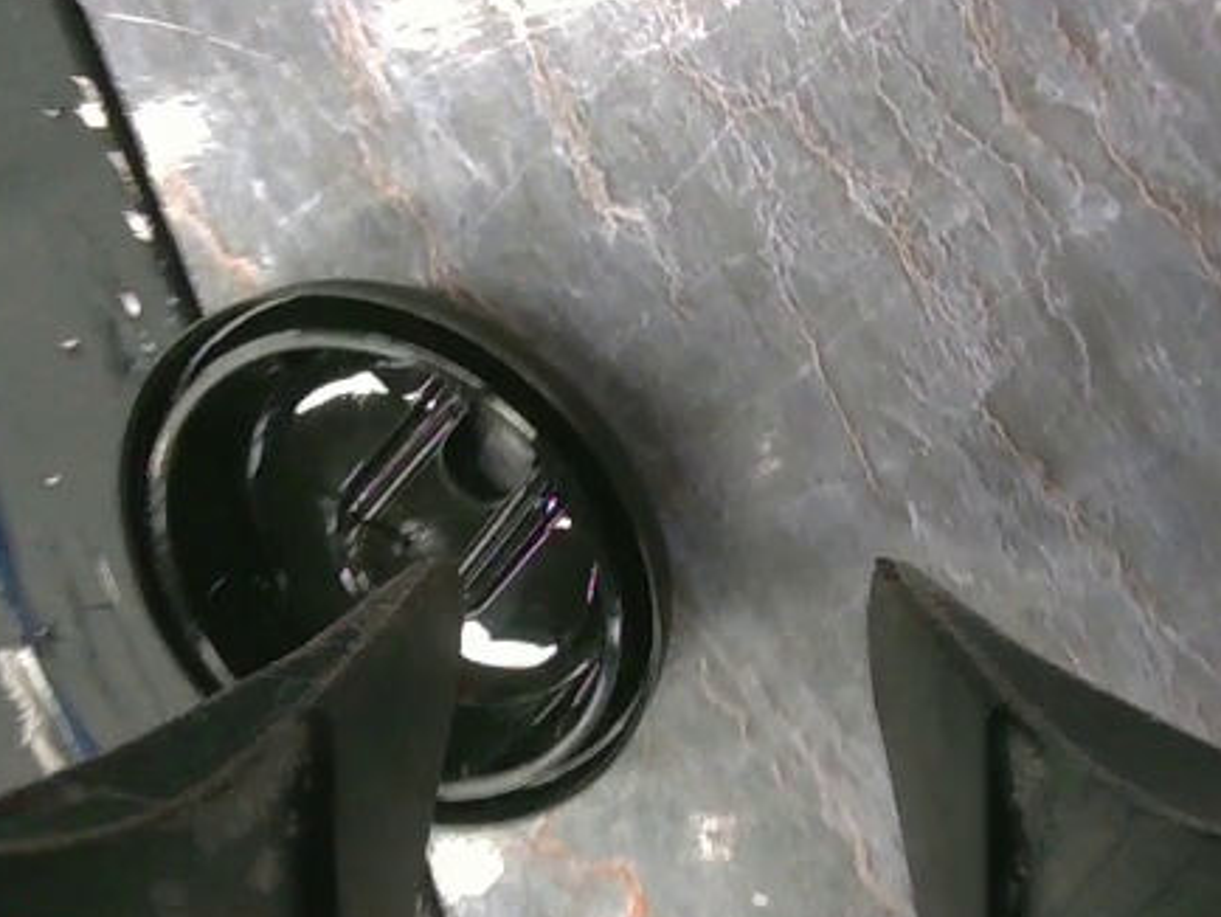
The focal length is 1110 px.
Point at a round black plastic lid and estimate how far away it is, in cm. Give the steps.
Pixel: (336, 434)
Edge pixels: (142, 394), (654, 677)
Apparent size = √((654 − 142)² + (677 − 394)²) = 585 px
Actual size ≈ 8.7 cm
Distance from the camera = focal length × actual size ÷ apparent size = 1110 × 8.7 ÷ 585 = 16.5 cm
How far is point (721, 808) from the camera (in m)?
0.187
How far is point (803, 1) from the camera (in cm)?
14.7
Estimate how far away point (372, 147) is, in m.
0.169
